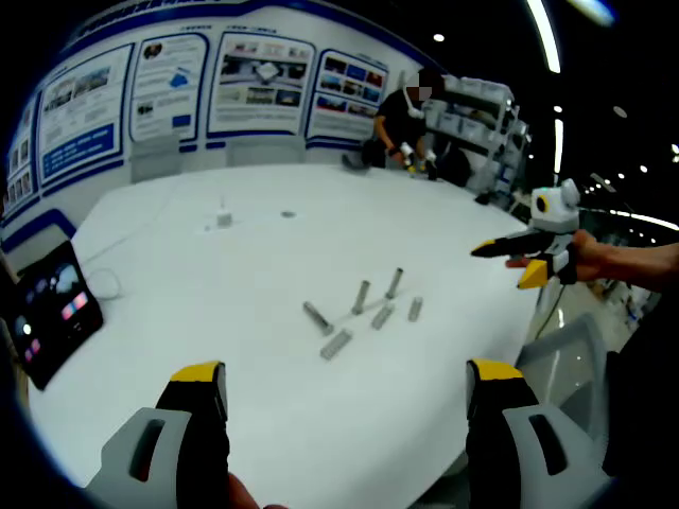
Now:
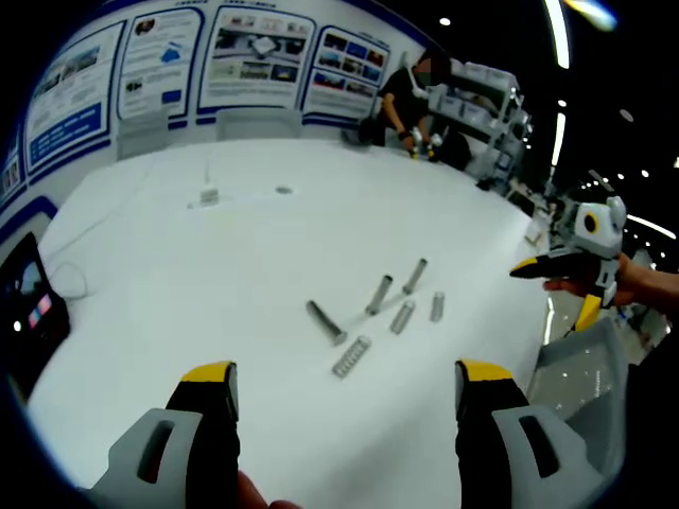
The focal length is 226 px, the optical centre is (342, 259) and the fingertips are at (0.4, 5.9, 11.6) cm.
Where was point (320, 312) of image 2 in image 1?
[314, 310]
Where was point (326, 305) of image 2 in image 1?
[318, 305]
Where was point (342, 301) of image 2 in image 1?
[333, 301]
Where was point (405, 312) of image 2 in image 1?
[384, 312]
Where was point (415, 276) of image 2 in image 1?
[394, 283]
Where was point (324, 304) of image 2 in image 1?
[316, 304]
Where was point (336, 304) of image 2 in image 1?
[328, 304]
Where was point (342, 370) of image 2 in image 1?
[328, 354]
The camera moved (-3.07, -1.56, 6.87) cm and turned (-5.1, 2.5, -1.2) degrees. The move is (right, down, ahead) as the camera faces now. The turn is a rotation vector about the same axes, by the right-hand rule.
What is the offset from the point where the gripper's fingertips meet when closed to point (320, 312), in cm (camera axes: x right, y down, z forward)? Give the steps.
Match in image 1: (314, 310)
Lens distortion: small
Without the rotation = (314, 310) rotated by (5.1, -2.5, 1.2) degrees = (304, 289)
Disparity in y = 289 - 312 = -23 px
Pixels from centre = 289 - 259 = 30 px
Depth = (focal length * move down - pixels from centre * move ahead) / disparity = (226 * (-1.56) - 30 * 6.87) / (-23) = (-352.56 - 206.1) / (-23) = -558.66 / (-23) = 24.3 cm
Right of the camera: about -2.5 cm
Down from the camera: about 5.8 cm
From the fingertips = (right, down, depth) - fingertips = (-2.5, 5.8, 24.3) - (0.4, 5.9, 11.6) = (-2.9, -0.1, 12.7) cm
Would closing now pinch that exact spot? no
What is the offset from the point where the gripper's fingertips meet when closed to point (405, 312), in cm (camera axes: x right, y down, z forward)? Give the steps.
Match in image 1: (384, 312)
Lens distortion: small
Without the rotation = (384, 312) rotated by (5.1, -2.5, 1.2) degrees = (372, 292)
Disparity in x = 372 - 405 = -33 px
Pixels from centre = 372 - 342 = 30 px
Depth = (focal length * move right - pixels from centre * move ahead) / disparity = (226 * (-3.07) - 30 * 6.87) / (-33) = (-693.82 - 206.1) / (-33) = -899.92 / (-33) = 27.3 cm
Right of the camera: about 8.0 cm
Down from the camera: about 6.6 cm
From the fingertips = (right, down, depth) - fingertips = (8.0, 6.6, 27.3) - (0.4, 5.9, 11.6) = (7.6, 0.7, 15.7) cm
Would closing now pinch that exact spot? no
